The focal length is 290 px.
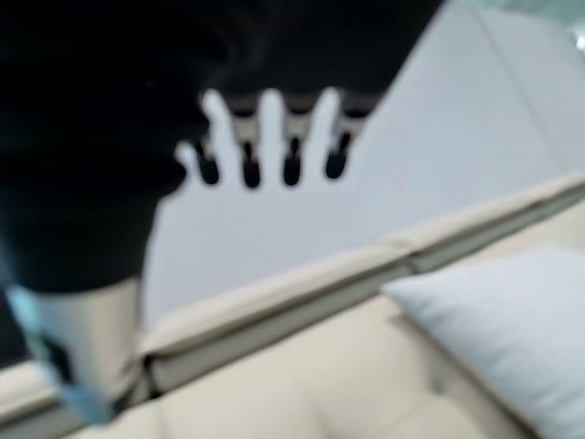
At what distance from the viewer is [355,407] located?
387 mm

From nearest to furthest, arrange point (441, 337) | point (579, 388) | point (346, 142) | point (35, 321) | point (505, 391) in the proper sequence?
point (35, 321)
point (346, 142)
point (579, 388)
point (505, 391)
point (441, 337)

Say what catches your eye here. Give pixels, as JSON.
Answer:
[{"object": "pale grey cushion", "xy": [511, 330]}]

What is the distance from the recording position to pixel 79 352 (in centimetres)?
8.8

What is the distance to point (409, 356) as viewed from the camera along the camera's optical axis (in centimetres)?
44.1

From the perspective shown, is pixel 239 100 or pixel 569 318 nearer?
pixel 239 100

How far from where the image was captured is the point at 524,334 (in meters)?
0.346

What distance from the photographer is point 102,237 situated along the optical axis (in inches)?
3.12

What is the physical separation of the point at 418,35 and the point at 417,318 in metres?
0.448

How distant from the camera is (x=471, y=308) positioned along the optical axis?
0.391m

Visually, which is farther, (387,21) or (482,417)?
(482,417)

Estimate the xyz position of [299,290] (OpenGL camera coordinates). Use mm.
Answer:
(37, -103, -520)

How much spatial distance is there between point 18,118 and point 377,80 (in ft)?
0.266

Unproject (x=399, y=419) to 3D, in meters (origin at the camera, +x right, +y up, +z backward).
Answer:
(0.159, -0.243, -0.379)

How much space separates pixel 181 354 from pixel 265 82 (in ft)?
1.543

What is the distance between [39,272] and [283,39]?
8.8 centimetres

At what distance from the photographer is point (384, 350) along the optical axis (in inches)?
17.65

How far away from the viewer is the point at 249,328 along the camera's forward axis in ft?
1.616
